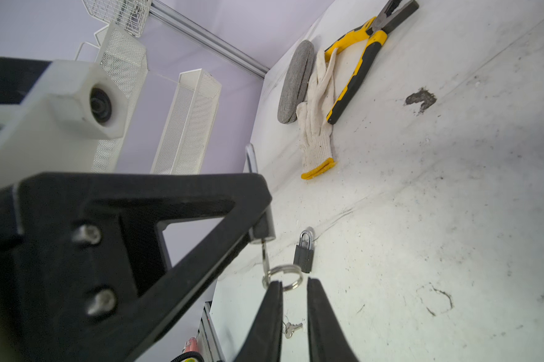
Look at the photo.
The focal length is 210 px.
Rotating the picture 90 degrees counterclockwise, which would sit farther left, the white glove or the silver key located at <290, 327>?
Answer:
the white glove
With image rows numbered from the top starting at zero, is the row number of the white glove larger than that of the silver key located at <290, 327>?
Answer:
no
